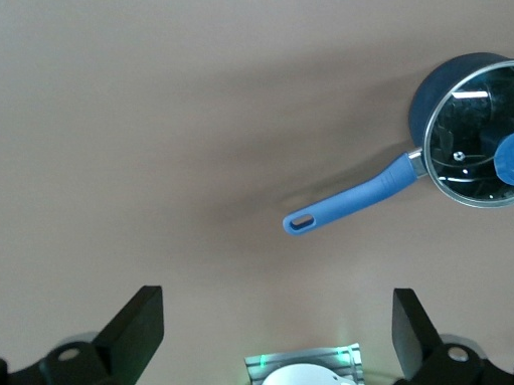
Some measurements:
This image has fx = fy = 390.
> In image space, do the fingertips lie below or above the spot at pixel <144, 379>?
above
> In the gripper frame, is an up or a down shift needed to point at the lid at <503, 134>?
up
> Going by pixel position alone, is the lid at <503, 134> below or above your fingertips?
above
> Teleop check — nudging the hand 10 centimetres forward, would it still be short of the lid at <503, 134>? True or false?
true
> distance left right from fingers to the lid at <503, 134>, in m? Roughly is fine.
0.21 metres to the right
